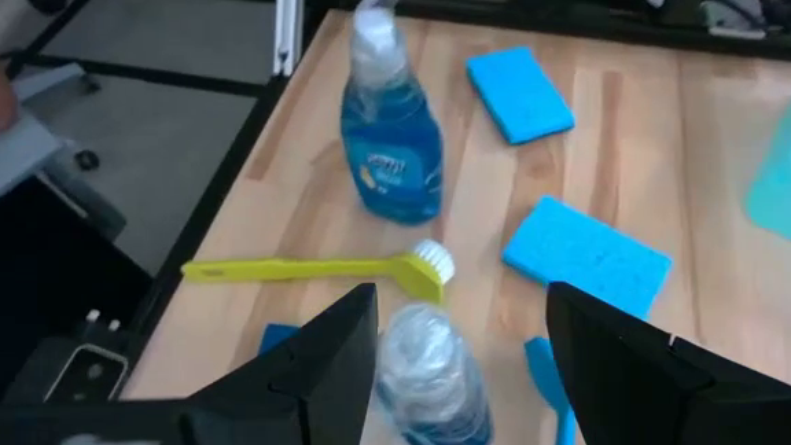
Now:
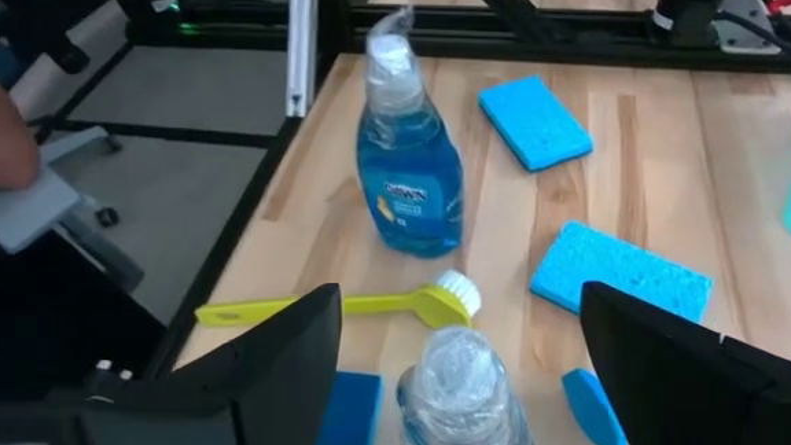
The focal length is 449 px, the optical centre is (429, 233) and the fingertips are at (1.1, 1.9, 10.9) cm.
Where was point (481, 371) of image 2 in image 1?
[439, 344]
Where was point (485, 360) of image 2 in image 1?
[444, 334]
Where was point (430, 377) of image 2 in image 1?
[394, 346]
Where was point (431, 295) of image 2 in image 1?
[407, 263]
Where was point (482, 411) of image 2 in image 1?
[440, 377]
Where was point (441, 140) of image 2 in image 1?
[423, 115]
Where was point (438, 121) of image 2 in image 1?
[421, 97]
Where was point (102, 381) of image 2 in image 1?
[91, 332]
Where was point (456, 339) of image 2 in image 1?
[419, 315]
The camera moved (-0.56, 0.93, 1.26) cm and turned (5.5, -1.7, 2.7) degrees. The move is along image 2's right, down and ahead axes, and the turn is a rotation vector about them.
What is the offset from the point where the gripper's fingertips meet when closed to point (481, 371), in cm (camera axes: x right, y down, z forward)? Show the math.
Same point in image 1: (439, 344)
Lens distortion: small
Corrected for the turn = (439, 344) rotated by (-5.5, 1.7, -2.7) degrees = (459, 390)
Parallax in x = 459 - 481 = -22 px
Pixels from centre = 459 - 429 = 30 px
Depth = (focal length * move right - pixels from centre * move ahead) / parallax = (449 * (-0.56) - 30 * 1.26) / (-22) = (-251.44 - 37.8) / (-22) = -289.24 / (-22) = 13.1 cm
Right of the camera = (x - centre x) * depth / focal length = (481 - 429) * 13.1 / 449 = 1.5 cm
Down from the camera = (y - centre y) * depth / focal length = (371 - 233) * 13.1 / 449 = 4.0 cm
From the fingertips = (right, down, depth) - fingertips = (1.5, 4.0, 13.1) - (1.1, 1.9, 10.9) = (0.4, 2.1, 2.2) cm
Between the fingers? no
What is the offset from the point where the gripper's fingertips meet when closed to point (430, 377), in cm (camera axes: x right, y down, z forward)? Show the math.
Same point in image 1: (394, 346)
Lens distortion: small
Corrected for the turn = (394, 346) rotated by (-5.5, 1.7, -2.7) degrees = (413, 394)
Parallax in x = 413 - 430 = -17 px
Pixels from centre = 413 - 429 = -16 px
Depth = (focal length * move right - pixels from centre * move ahead) / parallax = (449 * (-0.56) - (-16) * 1.26) / (-17) = (-251.44 - (-20.16)) / (-17) = -231.28 / (-17) = 13.6 cm
Right of the camera = (x - centre x) * depth / focal length = (430 - 429) * 13.6 / 449 = 0.0 cm
Down from the camera = (y - centre y) * depth / focal length = (377 - 233) * 13.6 / 449 = 4.4 cm
From the fingertips = (right, down, depth) - fingertips = (0.0, 4.4, 13.6) - (1.1, 1.9, 10.9) = (-1.1, 2.5, 2.7) cm
Between the fingers? no
